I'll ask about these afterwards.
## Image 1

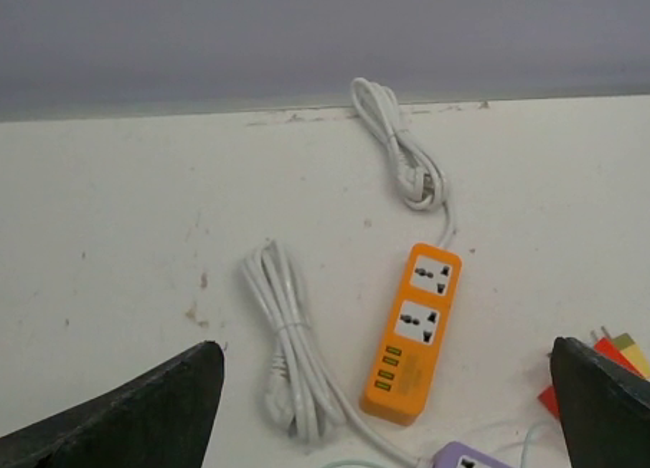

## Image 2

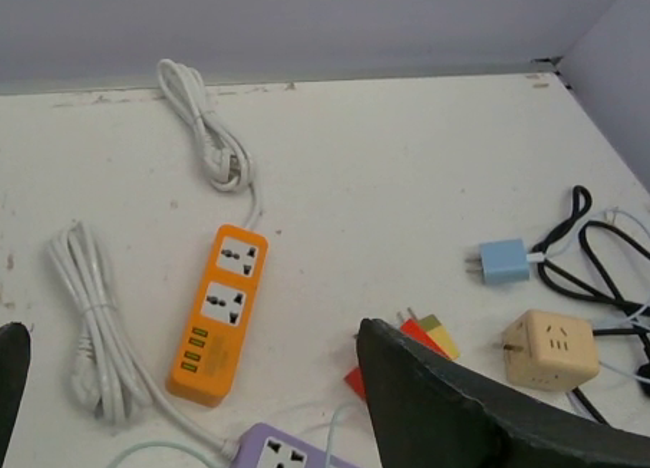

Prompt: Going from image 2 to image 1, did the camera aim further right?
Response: No.

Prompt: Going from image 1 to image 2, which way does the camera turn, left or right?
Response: Right.

